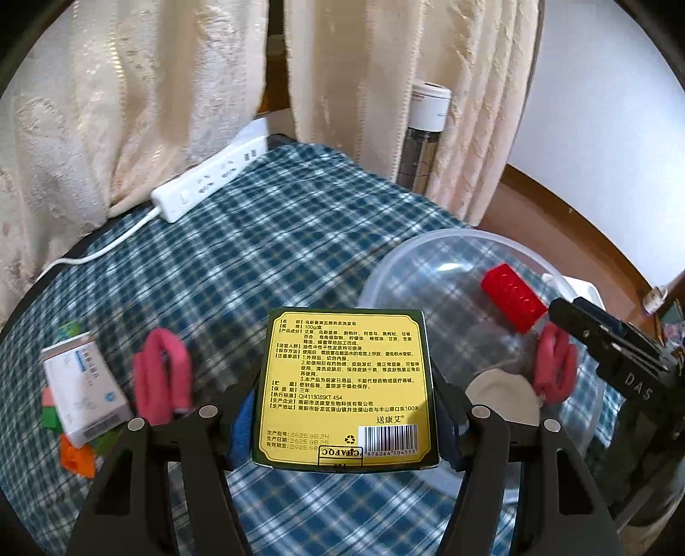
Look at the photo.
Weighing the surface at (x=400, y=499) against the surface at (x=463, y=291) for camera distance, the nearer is the surface at (x=400, y=499).
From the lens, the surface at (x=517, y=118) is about 85.3 cm away.
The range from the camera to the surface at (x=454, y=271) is 23.6 cm.
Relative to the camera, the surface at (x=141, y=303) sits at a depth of 20.2 cm.
